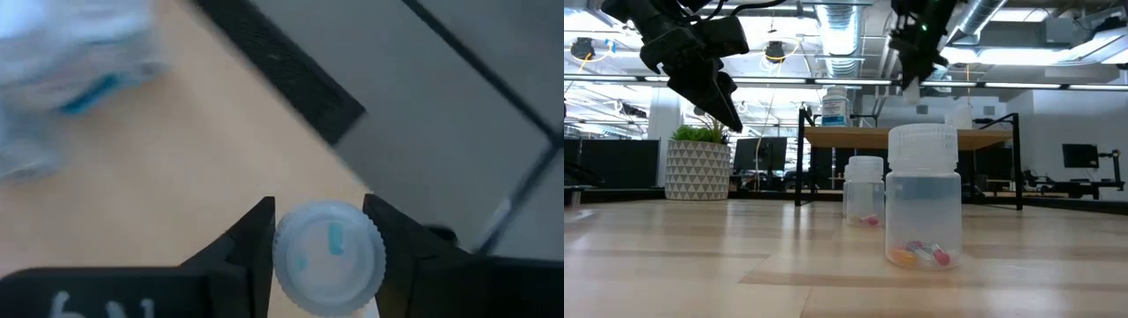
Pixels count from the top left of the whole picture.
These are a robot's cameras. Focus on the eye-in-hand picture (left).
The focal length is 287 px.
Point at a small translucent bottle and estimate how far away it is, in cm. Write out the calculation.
Pixel: (330, 257)
Endpoints: (273, 259), (385, 259)
Apparent size = 385 - 273 = 112 px
Actual size ~ 2.9 cm
Depth = focal length * actual size / apparent size = 287 * 2.9 / 112 = 7.4 cm
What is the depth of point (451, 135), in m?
1.34
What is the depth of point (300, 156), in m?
0.23
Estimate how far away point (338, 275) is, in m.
0.07
